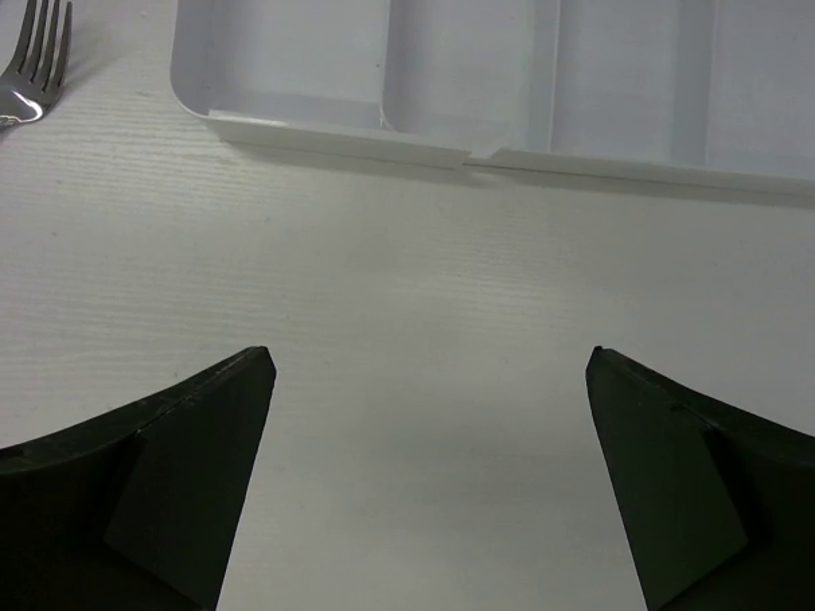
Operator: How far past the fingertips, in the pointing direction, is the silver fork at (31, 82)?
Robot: 6.2in
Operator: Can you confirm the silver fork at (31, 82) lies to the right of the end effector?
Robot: nope
